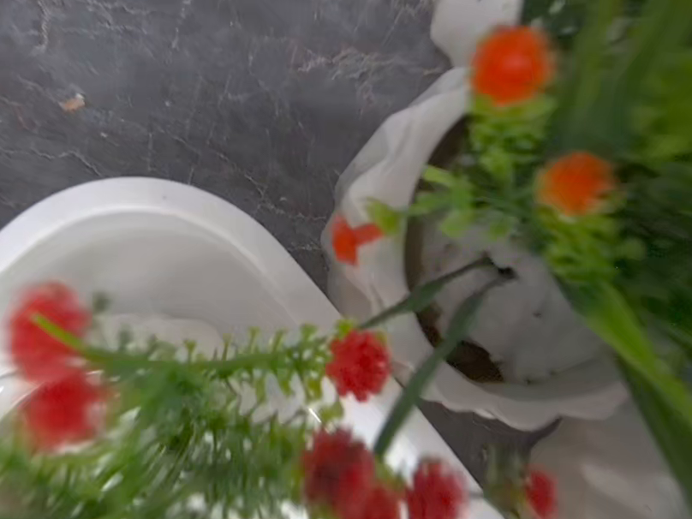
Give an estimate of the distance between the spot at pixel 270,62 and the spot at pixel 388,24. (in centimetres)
4 centimetres
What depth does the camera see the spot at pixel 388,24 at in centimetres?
22 centimetres
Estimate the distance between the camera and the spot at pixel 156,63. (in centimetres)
20 centimetres
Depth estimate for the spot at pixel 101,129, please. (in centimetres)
20 centimetres
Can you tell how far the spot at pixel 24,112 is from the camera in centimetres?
19 centimetres
